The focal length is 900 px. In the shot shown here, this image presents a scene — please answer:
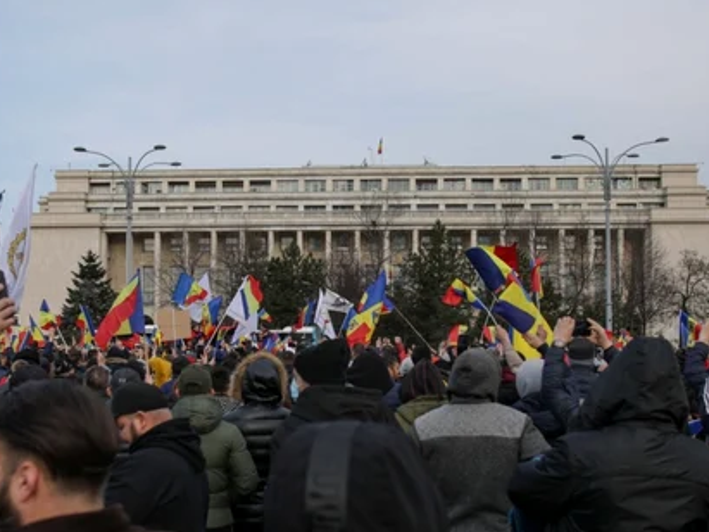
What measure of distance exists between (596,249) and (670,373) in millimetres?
73099

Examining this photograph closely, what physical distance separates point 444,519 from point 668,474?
2.01 metres

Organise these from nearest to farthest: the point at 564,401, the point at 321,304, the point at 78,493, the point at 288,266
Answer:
the point at 78,493 < the point at 564,401 < the point at 321,304 < the point at 288,266

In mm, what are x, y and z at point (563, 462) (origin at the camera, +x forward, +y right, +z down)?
(3308, 774, 727)

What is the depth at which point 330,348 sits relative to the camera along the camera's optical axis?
5202 mm

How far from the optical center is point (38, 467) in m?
2.01

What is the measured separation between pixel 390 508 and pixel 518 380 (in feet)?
16.9

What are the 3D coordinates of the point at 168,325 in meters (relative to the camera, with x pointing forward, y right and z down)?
(21.51, -4.51, 1.44)

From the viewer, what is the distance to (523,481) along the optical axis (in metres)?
3.37

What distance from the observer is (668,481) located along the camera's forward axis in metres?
3.27

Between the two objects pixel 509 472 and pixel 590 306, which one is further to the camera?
pixel 590 306

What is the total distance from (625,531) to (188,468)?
177cm

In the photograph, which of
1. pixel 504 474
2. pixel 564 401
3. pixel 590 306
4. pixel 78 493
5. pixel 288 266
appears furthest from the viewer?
pixel 288 266

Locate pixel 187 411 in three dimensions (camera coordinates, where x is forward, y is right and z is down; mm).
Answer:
(5222, -987, 860)

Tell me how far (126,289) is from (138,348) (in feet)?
3.51

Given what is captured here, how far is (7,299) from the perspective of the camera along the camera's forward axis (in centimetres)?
305

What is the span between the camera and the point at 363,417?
4.38 metres

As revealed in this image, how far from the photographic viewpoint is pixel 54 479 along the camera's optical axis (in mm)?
1999

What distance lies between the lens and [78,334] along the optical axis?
29.4m

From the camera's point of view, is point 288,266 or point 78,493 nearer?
point 78,493

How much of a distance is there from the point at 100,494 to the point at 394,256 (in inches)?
3054

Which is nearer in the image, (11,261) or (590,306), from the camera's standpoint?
(11,261)

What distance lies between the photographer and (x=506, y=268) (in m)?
11.4
